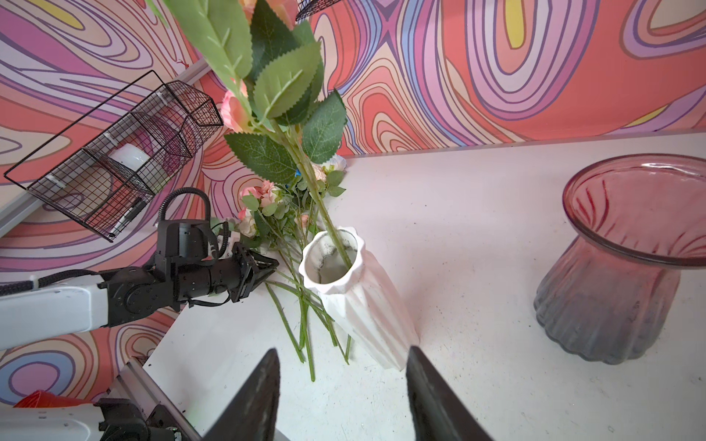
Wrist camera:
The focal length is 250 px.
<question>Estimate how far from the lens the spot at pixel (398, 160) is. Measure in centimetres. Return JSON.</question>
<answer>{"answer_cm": 67.9}</answer>
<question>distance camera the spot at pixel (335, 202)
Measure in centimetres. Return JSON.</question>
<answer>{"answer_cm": 68.3}</answer>
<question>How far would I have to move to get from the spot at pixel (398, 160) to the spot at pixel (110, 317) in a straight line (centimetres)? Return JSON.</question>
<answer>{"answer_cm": 64.0}</answer>
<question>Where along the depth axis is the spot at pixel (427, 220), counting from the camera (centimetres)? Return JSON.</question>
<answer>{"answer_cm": 51.6}</answer>
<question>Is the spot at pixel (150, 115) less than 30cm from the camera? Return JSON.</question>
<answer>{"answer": false}</answer>
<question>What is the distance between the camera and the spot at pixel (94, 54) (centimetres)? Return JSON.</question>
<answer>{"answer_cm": 54.9}</answer>
